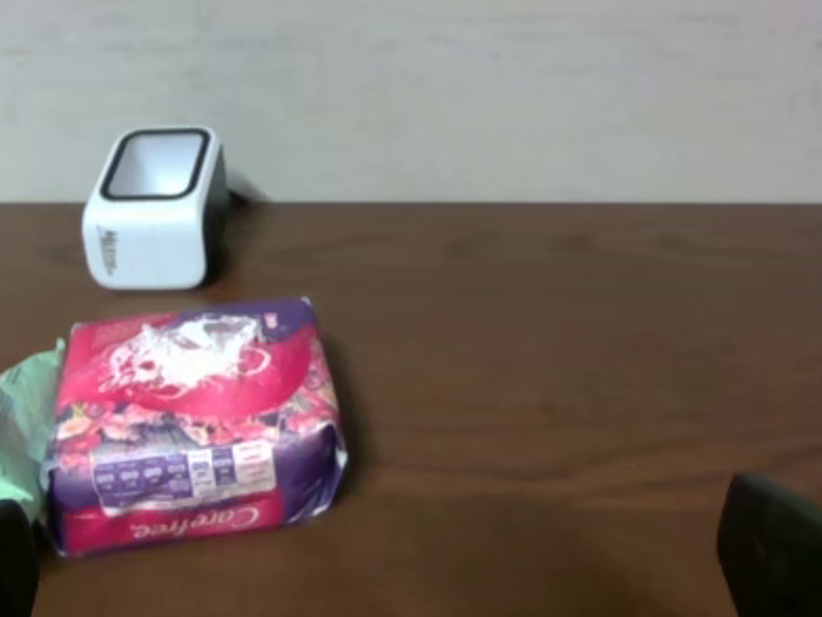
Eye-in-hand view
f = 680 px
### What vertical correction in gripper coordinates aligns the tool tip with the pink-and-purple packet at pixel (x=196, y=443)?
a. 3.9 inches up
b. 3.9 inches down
b. 3.9 inches down

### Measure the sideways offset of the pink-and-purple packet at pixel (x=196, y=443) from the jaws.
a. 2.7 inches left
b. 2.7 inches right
a. 2.7 inches left

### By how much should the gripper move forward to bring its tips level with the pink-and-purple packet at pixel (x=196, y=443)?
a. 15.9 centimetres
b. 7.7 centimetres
a. 15.9 centimetres

